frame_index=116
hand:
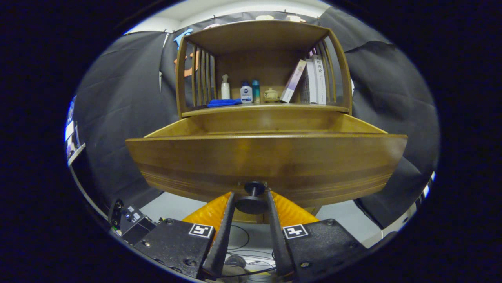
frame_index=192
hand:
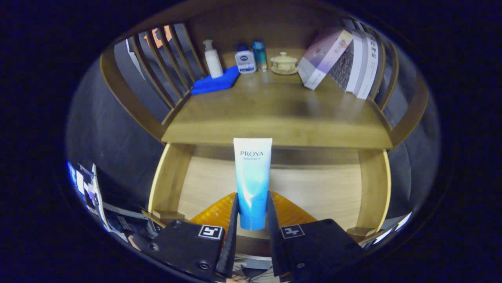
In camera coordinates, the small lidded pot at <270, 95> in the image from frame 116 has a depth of 55.1 cm.
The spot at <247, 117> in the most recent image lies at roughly 23.7 cm from the camera.
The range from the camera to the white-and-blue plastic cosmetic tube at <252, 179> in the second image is 12.1 cm.
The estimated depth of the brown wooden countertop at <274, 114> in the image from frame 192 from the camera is 23.1 cm.
